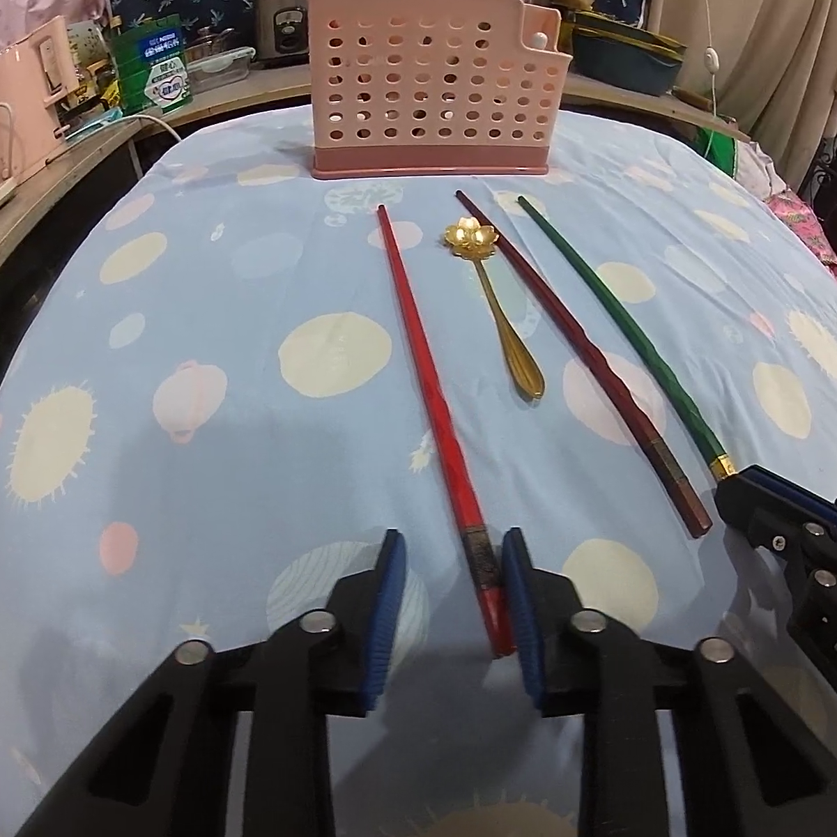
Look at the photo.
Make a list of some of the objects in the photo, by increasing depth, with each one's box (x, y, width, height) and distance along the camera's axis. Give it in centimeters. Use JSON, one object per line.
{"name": "red chopstick", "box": [377, 206, 138, 451], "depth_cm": 12.6}
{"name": "gold spoon", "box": [444, 217, 101, 183], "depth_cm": 20.8}

